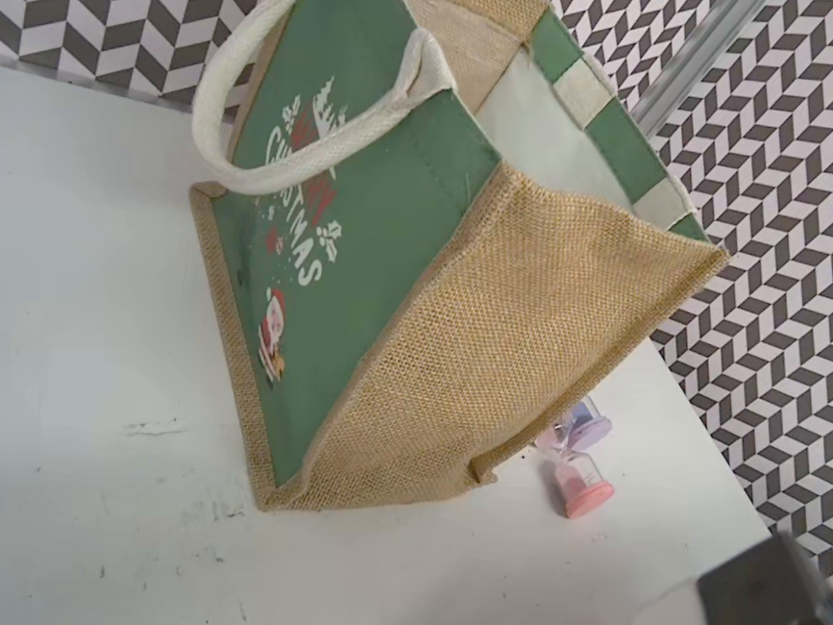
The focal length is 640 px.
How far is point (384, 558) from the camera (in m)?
0.398
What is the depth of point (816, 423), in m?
0.718
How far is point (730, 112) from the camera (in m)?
0.779
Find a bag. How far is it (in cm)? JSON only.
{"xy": [452, 237], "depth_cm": 26.6}
